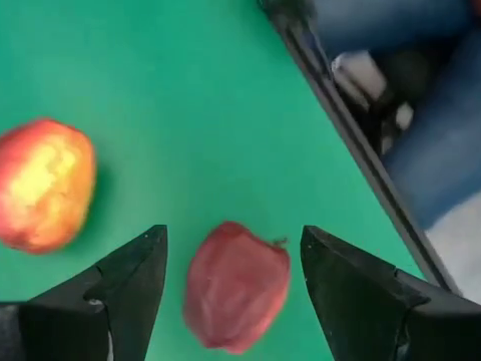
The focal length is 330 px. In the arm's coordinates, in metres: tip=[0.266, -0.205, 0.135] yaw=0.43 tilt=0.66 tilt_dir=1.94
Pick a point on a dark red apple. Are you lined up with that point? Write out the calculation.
Dark red apple: pixel (235, 286)
Going straight down, the gripper lands at: (216, 261)
Offset right in the image ≈ 0.011 m
Offset up in the image ≈ -0.014 m
Image right, in the arm's axes = (cos(yaw), sin(yaw)) = (cos(0.43), sin(0.43)) = (0.909, 0.417)
Image up, in the arm's axes = (-sin(yaw), cos(yaw)) = (-0.417, 0.909)
Move = offset right · image right + offset up · image up = 0.011 · (0.909, 0.417) + (-0.014) · (-0.417, 0.909) = (0.016, -0.008) m
Target = tip + move = (0.266, -0.205) + (0.016, -0.008) = (0.282, -0.213) m
Length of the move = √(0.016² + (-0.008)²) = 0.018 m
Lined up (within 0.02 m)? 0.018 < 0.02, so yes
